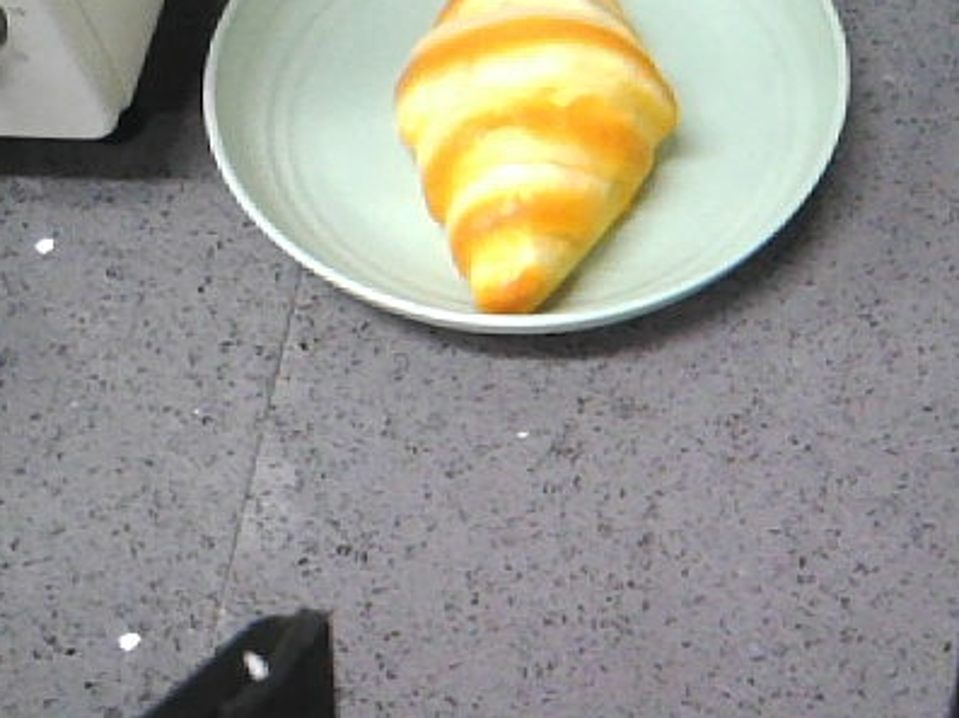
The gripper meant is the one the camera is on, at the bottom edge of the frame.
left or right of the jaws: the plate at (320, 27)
left
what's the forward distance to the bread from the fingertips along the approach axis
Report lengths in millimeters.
236
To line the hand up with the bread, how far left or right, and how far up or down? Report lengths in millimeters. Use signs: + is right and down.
(-27, -23)
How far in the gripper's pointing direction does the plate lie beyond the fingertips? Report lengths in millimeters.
310
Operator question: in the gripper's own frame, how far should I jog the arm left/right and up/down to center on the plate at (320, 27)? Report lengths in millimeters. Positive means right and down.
(-103, -38)
